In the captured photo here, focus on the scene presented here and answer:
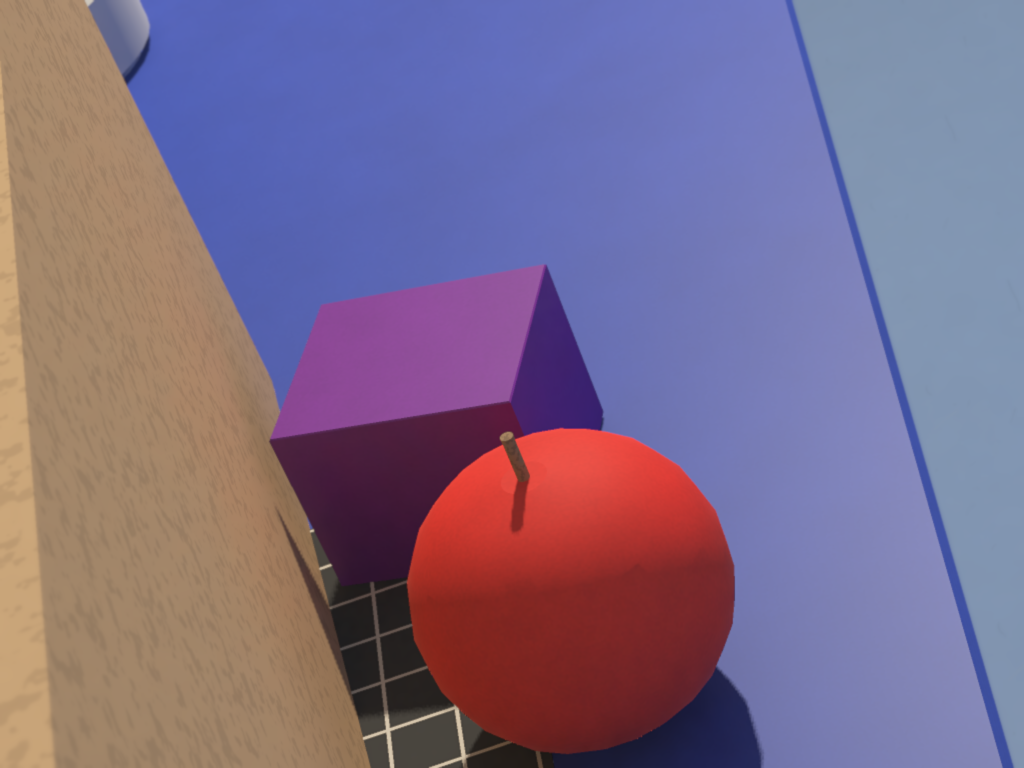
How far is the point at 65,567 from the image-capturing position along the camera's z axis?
0.258 metres

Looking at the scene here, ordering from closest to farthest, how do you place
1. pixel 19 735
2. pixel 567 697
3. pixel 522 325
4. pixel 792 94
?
pixel 19 735
pixel 567 697
pixel 522 325
pixel 792 94

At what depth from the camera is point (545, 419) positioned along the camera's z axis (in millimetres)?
483

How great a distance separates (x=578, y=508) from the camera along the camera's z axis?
408mm

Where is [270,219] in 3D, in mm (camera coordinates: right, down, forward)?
(-71, -48, 655)

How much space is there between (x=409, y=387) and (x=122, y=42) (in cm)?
32.5

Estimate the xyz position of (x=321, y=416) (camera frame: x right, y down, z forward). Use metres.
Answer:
(-0.041, 0.007, 0.482)

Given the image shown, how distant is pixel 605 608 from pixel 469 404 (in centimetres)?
7.8

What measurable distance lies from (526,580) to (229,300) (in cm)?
18.5

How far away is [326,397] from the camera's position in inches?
19.17

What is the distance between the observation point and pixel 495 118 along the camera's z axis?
2.161 feet

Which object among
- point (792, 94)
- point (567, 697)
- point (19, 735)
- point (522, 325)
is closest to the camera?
point (19, 735)

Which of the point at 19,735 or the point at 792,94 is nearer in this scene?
the point at 19,735

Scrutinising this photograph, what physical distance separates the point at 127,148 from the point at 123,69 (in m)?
0.289

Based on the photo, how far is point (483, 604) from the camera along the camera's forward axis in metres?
0.407

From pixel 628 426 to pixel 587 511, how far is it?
0.371 feet

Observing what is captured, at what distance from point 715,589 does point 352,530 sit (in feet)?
0.350

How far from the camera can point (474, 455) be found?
1.556 feet

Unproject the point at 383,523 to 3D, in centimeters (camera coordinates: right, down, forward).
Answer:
(-2.8, 3.1, 49.1)

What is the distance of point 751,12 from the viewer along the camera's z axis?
65.9cm

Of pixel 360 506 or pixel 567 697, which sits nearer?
pixel 567 697

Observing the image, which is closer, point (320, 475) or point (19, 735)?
point (19, 735)

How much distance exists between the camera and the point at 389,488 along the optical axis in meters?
0.484
